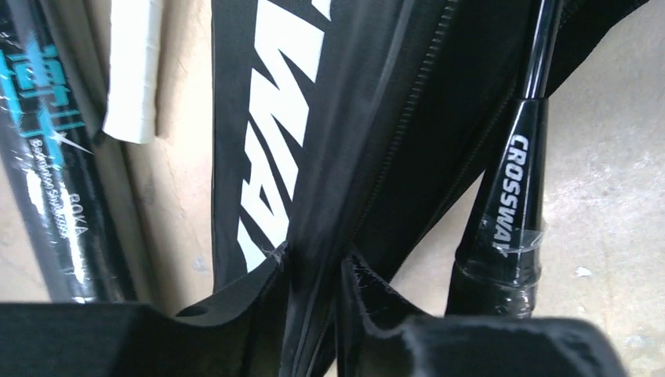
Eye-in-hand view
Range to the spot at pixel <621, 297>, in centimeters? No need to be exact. 17
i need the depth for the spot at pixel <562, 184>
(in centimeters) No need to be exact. 17
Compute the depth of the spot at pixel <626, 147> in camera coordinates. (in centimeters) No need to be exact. 15
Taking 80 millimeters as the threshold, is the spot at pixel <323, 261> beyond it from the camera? yes
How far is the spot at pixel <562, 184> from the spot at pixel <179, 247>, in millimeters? 264
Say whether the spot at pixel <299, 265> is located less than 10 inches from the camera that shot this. yes
